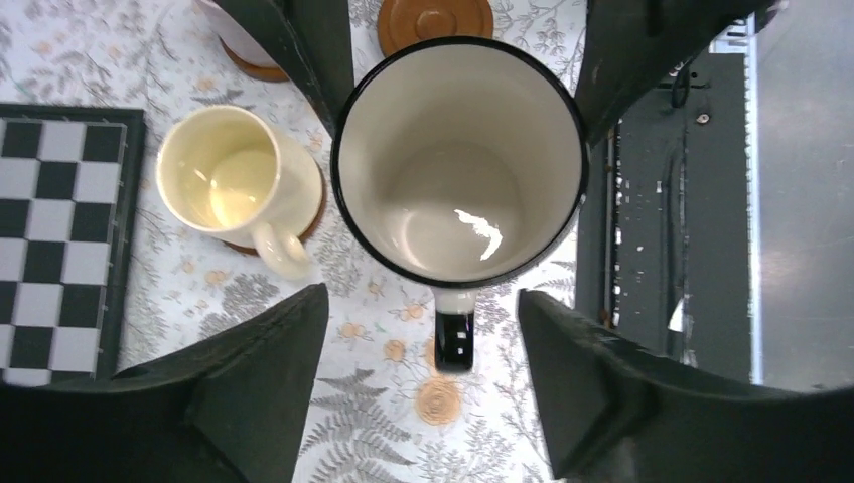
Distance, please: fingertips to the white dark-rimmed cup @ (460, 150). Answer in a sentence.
The gap from the gripper tips to the white dark-rimmed cup @ (460, 150) is around 6.4 cm.
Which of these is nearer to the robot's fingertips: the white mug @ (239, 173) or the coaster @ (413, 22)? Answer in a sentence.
Comparing distances from the fingertips to the white mug @ (239, 173) and to the coaster @ (413, 22), the shorter one belongs to the white mug.
